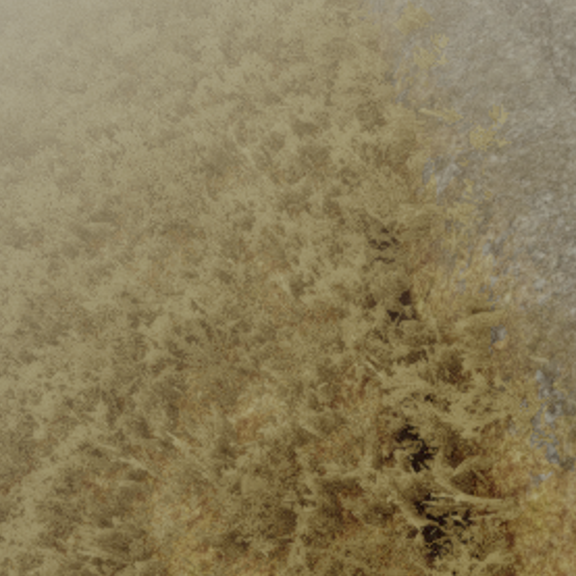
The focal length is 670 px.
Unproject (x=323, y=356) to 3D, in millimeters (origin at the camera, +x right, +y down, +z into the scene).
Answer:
(279, 442, 4663)

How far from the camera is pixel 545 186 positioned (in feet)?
13.6

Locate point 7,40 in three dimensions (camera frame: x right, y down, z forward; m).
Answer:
(-4.02, -3.74, 10.59)

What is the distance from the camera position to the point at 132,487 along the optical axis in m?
5.05

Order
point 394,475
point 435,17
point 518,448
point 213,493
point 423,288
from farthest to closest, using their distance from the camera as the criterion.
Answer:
point 435,17
point 423,288
point 213,493
point 394,475
point 518,448

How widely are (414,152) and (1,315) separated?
4021 mm

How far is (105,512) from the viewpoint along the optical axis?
4.95 metres

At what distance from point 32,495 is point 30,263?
2.34m

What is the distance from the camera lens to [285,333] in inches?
205

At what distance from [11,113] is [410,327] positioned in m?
6.80

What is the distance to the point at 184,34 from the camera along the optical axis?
8.41 meters

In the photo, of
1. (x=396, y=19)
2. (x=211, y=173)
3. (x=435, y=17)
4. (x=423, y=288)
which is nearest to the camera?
(x=423, y=288)

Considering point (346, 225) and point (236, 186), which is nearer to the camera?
point (346, 225)

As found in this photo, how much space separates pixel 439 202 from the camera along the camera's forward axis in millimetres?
4873

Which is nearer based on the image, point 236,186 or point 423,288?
point 423,288

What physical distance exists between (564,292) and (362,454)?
1663mm

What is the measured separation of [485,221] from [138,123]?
501 cm

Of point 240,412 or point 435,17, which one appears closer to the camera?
point 240,412

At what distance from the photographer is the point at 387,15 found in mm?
6493

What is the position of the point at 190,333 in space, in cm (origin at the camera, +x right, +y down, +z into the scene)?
(-65, 30, 524)

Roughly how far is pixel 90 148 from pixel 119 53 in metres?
1.78

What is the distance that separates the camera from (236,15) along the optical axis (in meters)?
8.36

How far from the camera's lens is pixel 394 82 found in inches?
236
